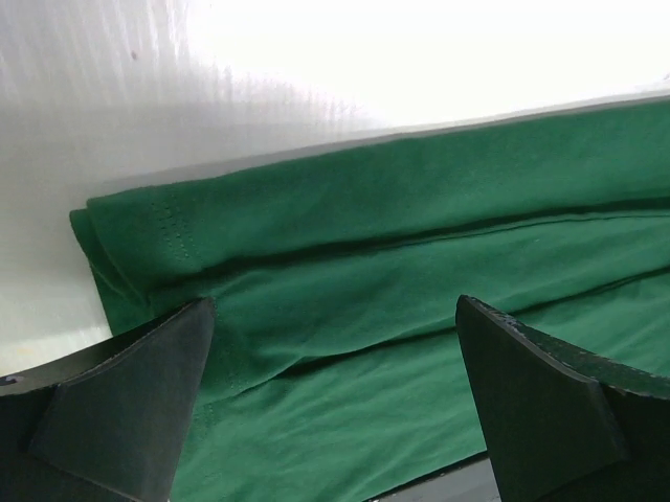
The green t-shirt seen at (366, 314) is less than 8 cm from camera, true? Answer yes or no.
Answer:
no
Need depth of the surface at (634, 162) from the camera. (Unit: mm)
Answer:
184 mm
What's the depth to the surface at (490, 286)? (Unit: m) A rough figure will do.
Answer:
0.19 m
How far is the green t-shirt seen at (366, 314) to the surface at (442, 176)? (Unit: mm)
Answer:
64 mm
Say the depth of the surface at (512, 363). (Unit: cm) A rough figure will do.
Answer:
10 cm
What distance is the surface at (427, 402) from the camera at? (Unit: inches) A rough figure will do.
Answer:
9 in
